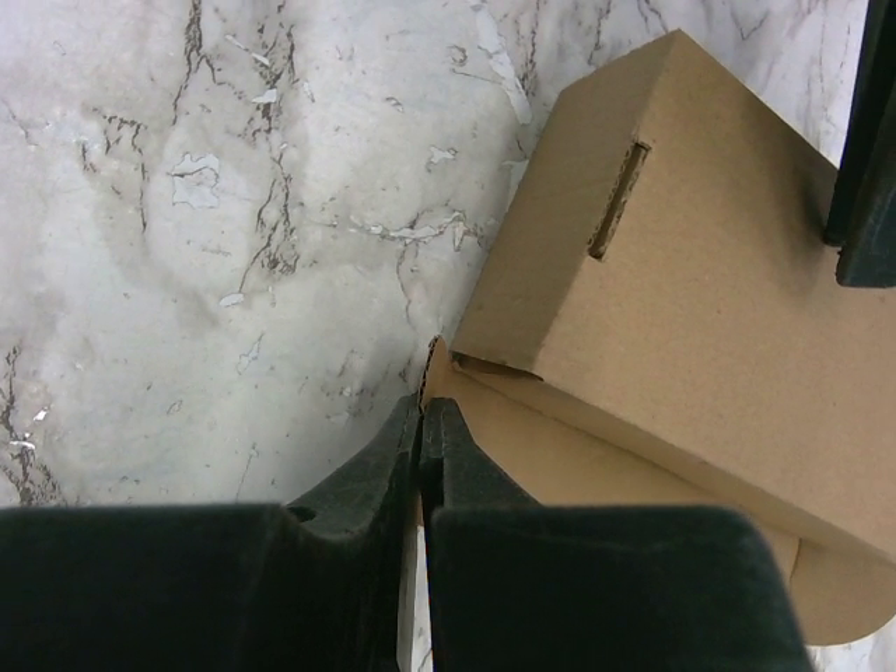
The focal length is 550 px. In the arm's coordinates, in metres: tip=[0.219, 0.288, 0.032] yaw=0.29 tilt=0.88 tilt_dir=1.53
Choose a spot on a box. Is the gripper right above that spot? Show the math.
Box: at (658, 307)
Spot straight below the gripper: (404, 395)
Error right in the image ≈ 0.046 m
Error up in the image ≈ 0.027 m
Image right, in the arm's axes = (cos(yaw), sin(yaw)) = (cos(0.29), sin(0.29)) = (0.958, 0.286)
Image up, in the arm's axes = (-sin(yaw), cos(yaw)) = (-0.286, 0.958)
Move = error right × image right + error up × image up = 0.046 × (0.958, 0.286) + 0.027 × (-0.286, 0.958) = (0.036, 0.039) m
Target = tip + move = (0.219, 0.288) + (0.036, 0.039) = (0.255, 0.327) m
Length of the move = √(0.036² + 0.039²) = 0.053 m
Lined up (within 0.02 m)? 0.053 ≥ 0.02, so no
